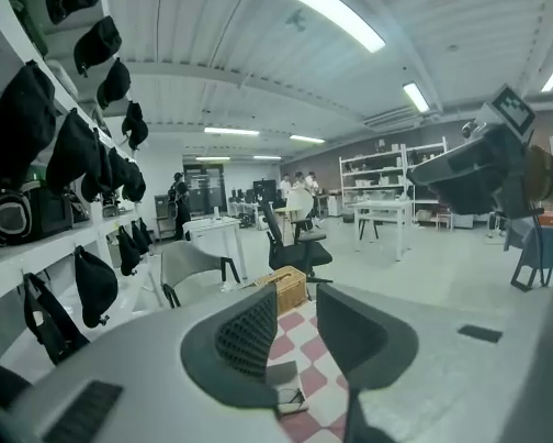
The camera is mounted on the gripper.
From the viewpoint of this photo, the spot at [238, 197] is 471.4 centimeters away.
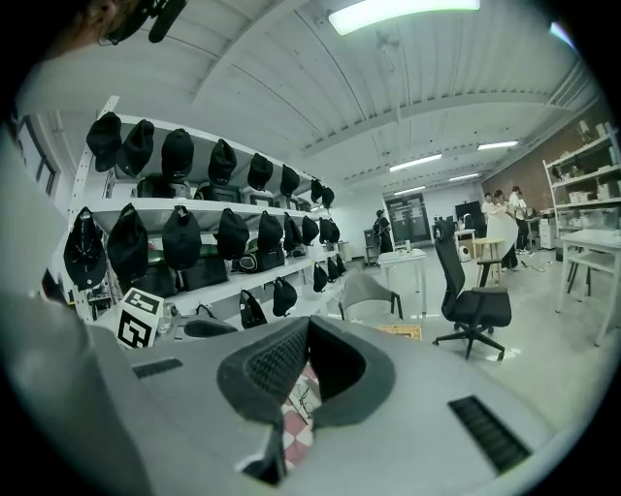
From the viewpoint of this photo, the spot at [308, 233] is 115.4 centimeters away.
